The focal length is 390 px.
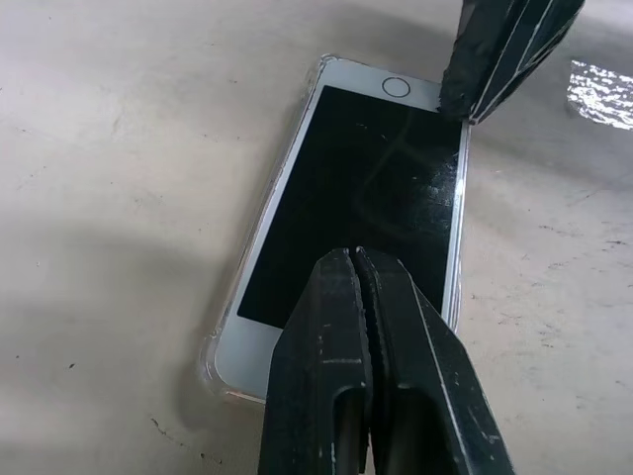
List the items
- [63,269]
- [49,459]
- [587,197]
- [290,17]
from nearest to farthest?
[49,459] → [63,269] → [587,197] → [290,17]

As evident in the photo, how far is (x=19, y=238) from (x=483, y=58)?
0.478ft

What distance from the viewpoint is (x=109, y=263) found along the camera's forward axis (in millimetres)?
107

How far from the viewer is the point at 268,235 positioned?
0.111m

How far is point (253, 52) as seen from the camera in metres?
0.164

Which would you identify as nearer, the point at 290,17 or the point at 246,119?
the point at 246,119

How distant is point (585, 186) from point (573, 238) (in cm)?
2.6

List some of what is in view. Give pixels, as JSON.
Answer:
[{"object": "clear plastic phone case", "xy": [264, 214]}]

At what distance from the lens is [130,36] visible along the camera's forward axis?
0.161 meters

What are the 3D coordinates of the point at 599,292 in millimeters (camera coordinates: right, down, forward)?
(86, 16, 117)

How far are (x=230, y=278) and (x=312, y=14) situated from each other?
13.9cm

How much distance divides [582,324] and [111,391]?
0.126 metres

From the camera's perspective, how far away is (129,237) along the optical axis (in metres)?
0.112

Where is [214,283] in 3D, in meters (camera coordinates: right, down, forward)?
(-0.028, 0.012, 0.108)

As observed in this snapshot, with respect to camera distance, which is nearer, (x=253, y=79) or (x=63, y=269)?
(x=63, y=269)

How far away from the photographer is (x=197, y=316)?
0.335 feet

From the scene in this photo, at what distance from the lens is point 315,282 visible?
7.7 centimetres

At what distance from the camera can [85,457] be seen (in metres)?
0.083
